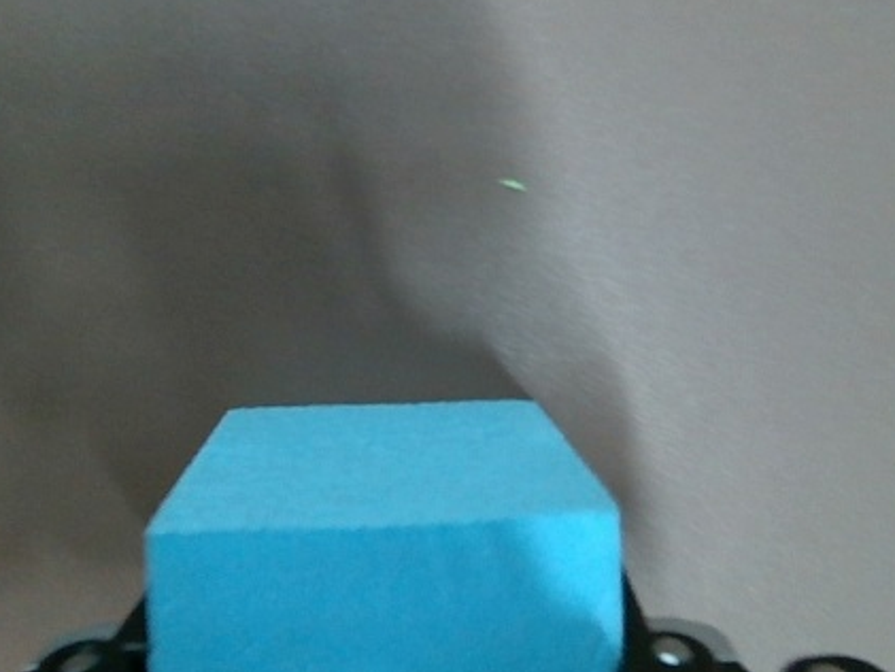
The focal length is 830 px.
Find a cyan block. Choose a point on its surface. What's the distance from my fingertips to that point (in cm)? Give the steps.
Where the fingertips would meet: pixel (399, 564), depth ~ 16.4 cm
Cyan block: pixel (385, 585), depth ~ 9.8 cm
Ahead = object depth - fingertip depth = 9.8 - 16.4 = -6.6 cm
Right of the fingertips ~ 0.3 cm
Down from the fingertips ~ -2.1 cm
Distance = sqrt(ahead**2 + right**2 + down**2) = sqrt((-6.6)**2 + 0.3**2 + (-2.1)**2) = 6.9 cm
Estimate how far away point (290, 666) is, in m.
0.10
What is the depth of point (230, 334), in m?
0.15
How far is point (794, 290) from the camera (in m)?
0.16
